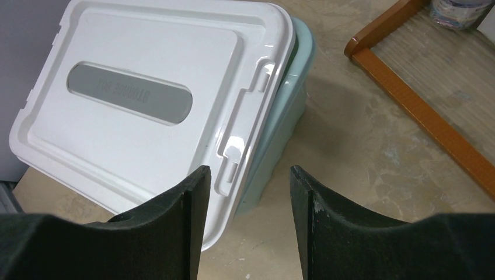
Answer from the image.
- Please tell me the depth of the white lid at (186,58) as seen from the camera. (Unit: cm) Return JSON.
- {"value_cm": 22.4}
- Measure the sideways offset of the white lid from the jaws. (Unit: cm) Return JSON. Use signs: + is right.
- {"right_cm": -5.7}
